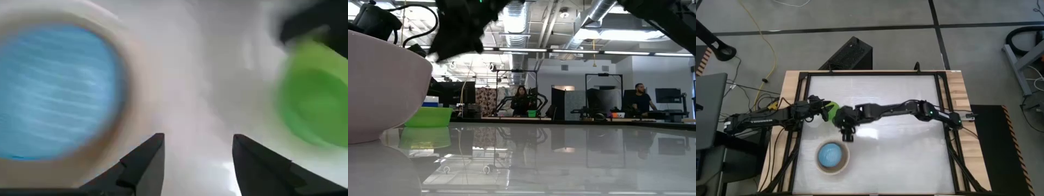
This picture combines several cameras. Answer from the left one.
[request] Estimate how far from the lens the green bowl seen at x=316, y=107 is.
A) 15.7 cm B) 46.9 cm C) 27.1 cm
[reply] C
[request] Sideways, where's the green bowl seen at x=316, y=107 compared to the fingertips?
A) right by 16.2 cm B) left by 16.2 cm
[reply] A
